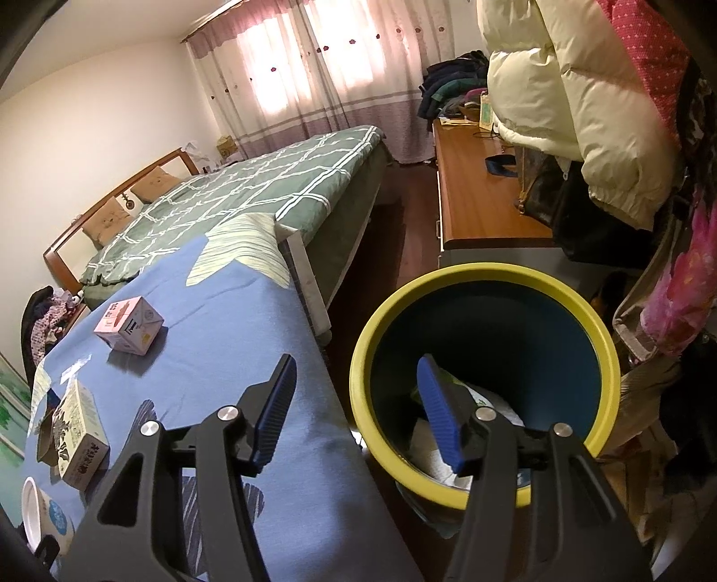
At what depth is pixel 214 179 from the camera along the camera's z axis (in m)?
2.07

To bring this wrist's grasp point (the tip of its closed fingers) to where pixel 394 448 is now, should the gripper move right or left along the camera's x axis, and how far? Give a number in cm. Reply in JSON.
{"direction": "right", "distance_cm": 2.6}

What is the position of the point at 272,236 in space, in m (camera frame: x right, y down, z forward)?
(-0.111, -0.075, 0.351)

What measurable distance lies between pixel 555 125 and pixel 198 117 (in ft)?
12.35

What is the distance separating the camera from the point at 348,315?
1.41 meters

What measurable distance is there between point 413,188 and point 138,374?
8.152 feet

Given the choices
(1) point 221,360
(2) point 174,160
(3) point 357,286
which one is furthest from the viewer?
(2) point 174,160

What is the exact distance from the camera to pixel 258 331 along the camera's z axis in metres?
0.21

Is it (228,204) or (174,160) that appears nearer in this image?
(228,204)

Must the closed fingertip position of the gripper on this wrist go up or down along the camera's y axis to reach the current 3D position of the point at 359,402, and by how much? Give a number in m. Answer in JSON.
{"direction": "down", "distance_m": 0.045}

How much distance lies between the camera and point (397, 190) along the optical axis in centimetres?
238.4

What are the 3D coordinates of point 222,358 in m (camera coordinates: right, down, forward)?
(-0.107, 0.053, 0.197)

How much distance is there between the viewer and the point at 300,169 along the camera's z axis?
50.38 inches

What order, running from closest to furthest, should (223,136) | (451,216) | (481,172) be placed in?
1. (451,216)
2. (481,172)
3. (223,136)

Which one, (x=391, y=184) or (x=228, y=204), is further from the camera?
(x=391, y=184)

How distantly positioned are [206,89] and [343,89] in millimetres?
1818

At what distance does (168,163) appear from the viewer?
220.3 cm

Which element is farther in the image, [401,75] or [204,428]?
[401,75]

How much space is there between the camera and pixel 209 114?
2644 millimetres

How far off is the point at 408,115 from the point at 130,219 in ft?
9.08

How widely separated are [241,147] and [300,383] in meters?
3.58

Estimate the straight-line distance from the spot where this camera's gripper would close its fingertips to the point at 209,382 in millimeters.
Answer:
129

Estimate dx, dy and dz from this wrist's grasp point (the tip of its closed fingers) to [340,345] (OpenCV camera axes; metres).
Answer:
(-0.071, 0.211, 1.142)

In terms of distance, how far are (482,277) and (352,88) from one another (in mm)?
2858

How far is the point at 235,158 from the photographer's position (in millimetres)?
2963

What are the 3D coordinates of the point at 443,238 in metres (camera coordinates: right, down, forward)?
(0.190, -0.118, 0.570)

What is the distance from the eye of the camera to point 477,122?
1305 millimetres
